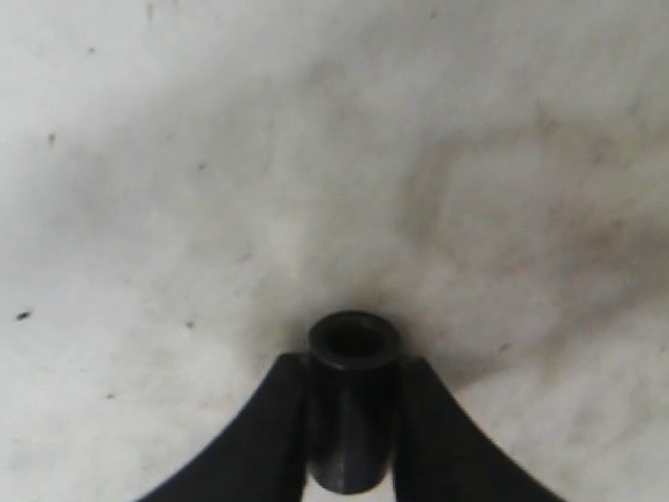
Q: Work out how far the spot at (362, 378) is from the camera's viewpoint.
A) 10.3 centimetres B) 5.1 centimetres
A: A)
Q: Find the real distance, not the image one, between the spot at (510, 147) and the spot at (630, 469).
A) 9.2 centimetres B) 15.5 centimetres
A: A)
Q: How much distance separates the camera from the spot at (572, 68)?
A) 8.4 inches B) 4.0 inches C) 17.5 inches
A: B)
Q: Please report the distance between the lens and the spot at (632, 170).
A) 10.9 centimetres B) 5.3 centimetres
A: A)
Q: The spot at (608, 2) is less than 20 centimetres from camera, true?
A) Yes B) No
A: A)
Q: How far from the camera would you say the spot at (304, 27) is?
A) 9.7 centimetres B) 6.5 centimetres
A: A)
